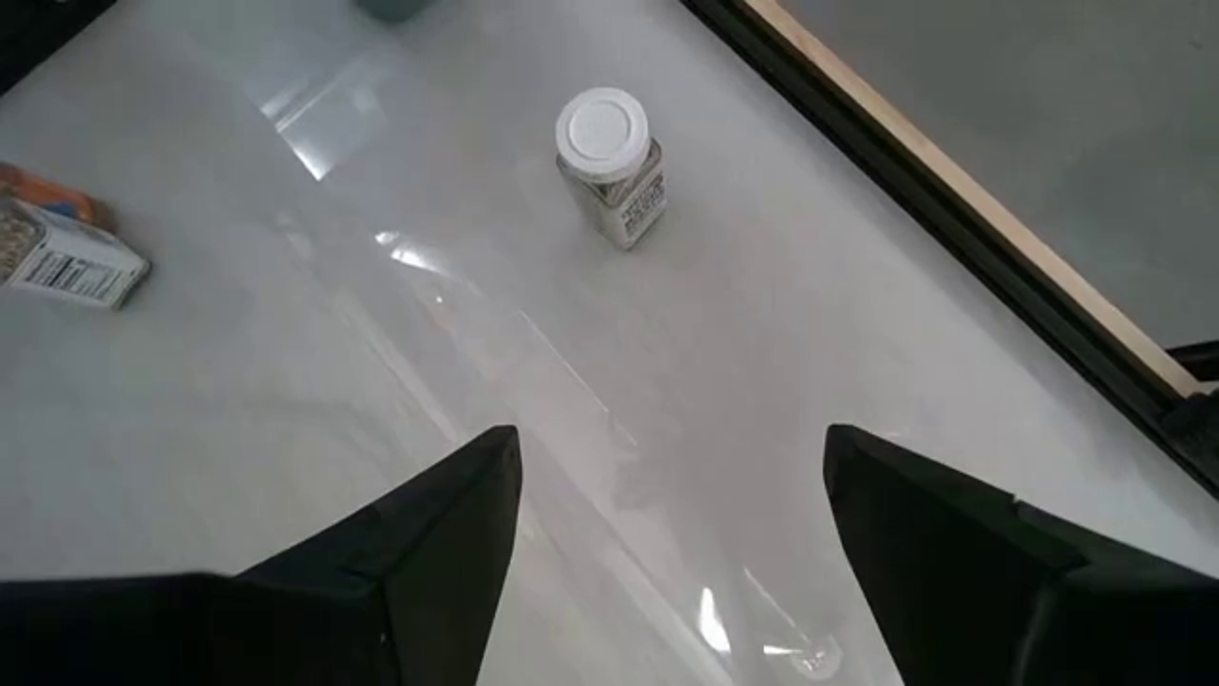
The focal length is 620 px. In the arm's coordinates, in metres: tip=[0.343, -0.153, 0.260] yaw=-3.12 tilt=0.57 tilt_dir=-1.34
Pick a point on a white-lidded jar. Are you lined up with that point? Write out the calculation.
White-lidded jar: at (610, 168)
Going straight down, the gripper lands at: (696, 464)
Offset right in the image ~ -0.037 m
Offset up in the image ~ 0.135 m
Image right, in the arm's axes = (cos(yaw), sin(yaw)) = (cos(-3.12), sin(-3.12)) = (-1.000, -0.022)
Image up, in the arm's axes = (-sin(yaw), cos(yaw)) = (0.022, -1.000)
Move = offset right * image right + offset up * image up = -0.037 * (-1.000, -0.022) + 0.135 * (0.022, -1.000) = (0.040, -0.134) m
New position = tip + move = (0.343, -0.153) + (0.040, -0.134) = (0.383, -0.287) m
Length of the move = sqrt(0.040**2 + (-0.134)**2) = 0.140 m
Lined up (within 0.02 m)? 0.140 >= 0.02, so no
